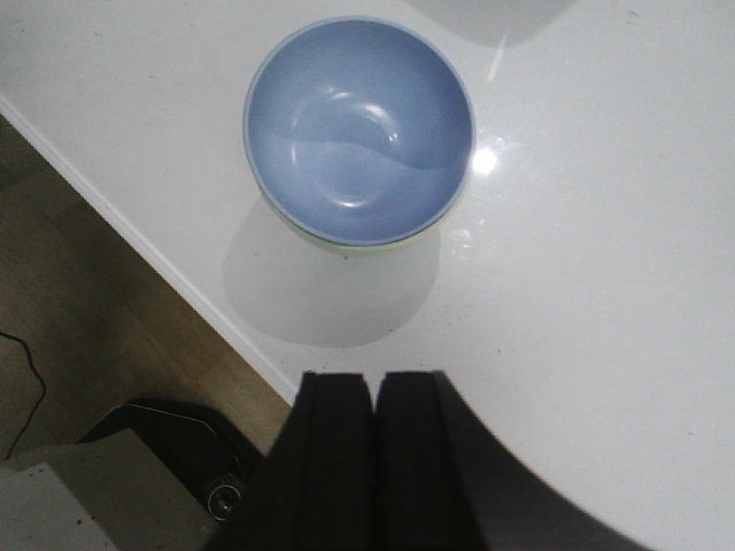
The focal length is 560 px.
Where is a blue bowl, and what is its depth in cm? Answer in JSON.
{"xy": [358, 119], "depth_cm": 38.6}
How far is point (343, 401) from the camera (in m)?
0.100
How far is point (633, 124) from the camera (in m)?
0.421
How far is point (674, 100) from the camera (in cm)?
42.9
